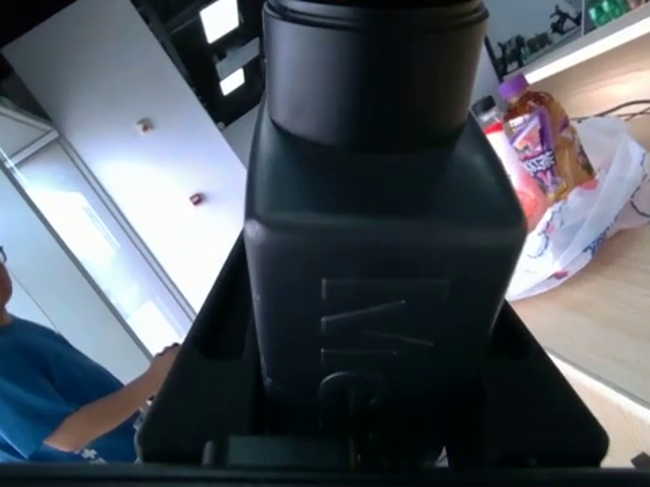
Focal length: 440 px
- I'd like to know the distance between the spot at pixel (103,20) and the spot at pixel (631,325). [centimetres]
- about 348.8 centimetres
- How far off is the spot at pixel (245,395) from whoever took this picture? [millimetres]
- about 71 millimetres
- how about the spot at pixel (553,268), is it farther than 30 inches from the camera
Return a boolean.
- false
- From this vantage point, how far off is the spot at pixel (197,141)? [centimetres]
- about 314.0 centimetres
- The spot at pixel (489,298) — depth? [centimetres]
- about 5.9 centimetres
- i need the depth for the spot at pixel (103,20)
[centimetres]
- about 292.9 centimetres
